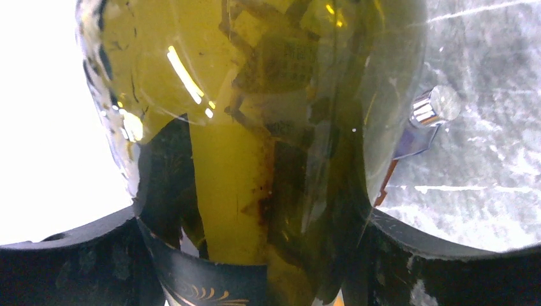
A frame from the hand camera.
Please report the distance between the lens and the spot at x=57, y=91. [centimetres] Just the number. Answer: 55.3
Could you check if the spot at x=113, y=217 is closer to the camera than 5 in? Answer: Yes.
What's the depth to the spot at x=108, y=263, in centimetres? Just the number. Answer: 7.3
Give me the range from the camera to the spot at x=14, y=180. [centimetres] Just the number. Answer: 54.3
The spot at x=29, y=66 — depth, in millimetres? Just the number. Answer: 536
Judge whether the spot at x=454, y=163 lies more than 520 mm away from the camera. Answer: No.
